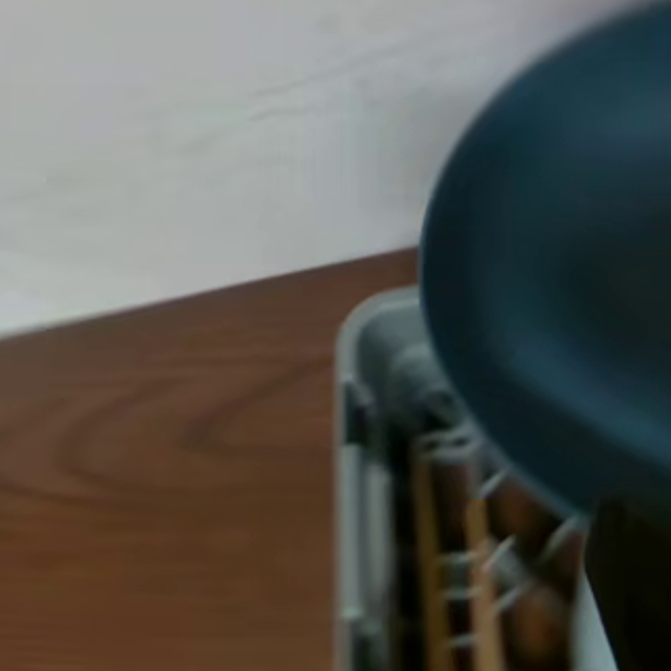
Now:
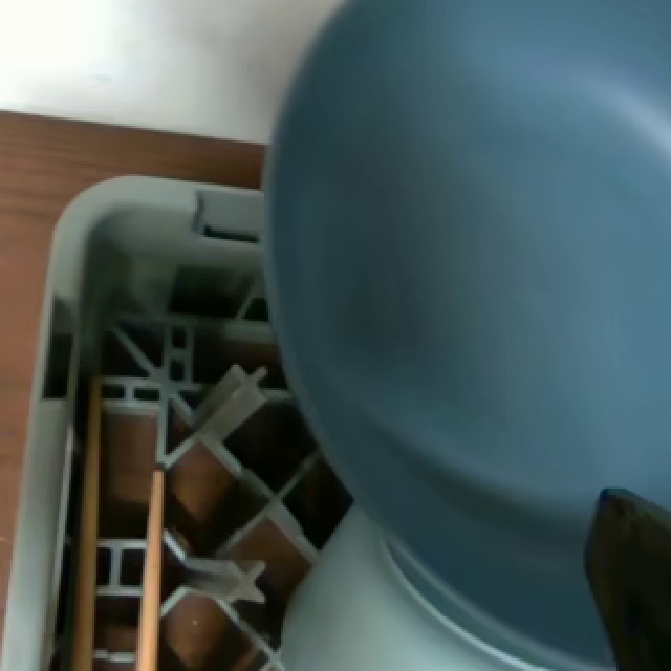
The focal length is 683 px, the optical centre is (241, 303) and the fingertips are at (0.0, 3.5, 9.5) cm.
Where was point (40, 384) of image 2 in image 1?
[342, 436]
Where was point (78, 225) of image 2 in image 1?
[350, 334]
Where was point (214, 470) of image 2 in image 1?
[524, 496]
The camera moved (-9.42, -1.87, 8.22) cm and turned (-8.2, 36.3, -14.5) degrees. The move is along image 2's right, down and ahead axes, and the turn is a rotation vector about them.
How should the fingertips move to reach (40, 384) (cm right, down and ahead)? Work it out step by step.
Match in image 1: (342, 436)
Lens distortion: small
With the camera's turn undone = (342, 436) rotated by (8.2, -36.3, 14.5) degrees = (-144, 308)
Parallax in x = -144 − 40 = -184 px
Pixels from centre = -144 − 241 = -385 px
Depth = (focal length × move right − pixels from centre × move ahead) ÷ parallax = (683 × (-9.42) − (-385) × 8.22) ÷ (-184) = (-6433.86 − (-3164.7)) ÷ (-184) = -3269.16 ÷ (-184) = 17.8 cm
Right of the camera = (x − centre x) × depth ÷ focal length = (40 − 241) × 17.8 ÷ 683 = -5.2 cm
Down from the camera = (y − centre y) × depth ÷ focal length = (384 − 303) × 17.8 ÷ 683 = 2.1 cm
From the fingertips = (right, down, depth) − fingertips = (-5.2, 2.1, 17.8) − (0.0, 3.5, 9.5) = (-5.2, -1.4, 8.3) cm
Between the fingers? no
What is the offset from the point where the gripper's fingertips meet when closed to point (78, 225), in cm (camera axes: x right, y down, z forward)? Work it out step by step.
Match in image 1: (350, 334)
Lens distortion: small
With the camera's turn undone = (350, 334) rotated by (8.2, -36.3, 14.5) degrees = (-106, 200)
Parallax in x = -106 − 78 = -184 px
Pixels from centre = -106 − 241 = -347 px
Depth = (focal length × move right − pixels from centre × move ahead) ÷ parallax = (683 × (-9.42) − (-347) × 8.22) ÷ (-184) = (-6433.86 − (-2852.34)) ÷ (-184) = -3581.52 ÷ (-184) = 19.5 cm
Right of the camera = (x − centre x) × depth ÷ focal length = (78 − 241) × 19.5 ÷ 683 = -4.7 cm
Down from the camera = (y − centre y) × depth ÷ focal length = (225 − 303) × 19.5 ÷ 683 = -2.2 cm
From the fingertips = (right, down, depth) − fingertips = (-4.7, -2.2, 19.5) − (0.0, 3.5, 9.5) = (-4.7, -5.7, 10.0) cm
Between the fingers? no
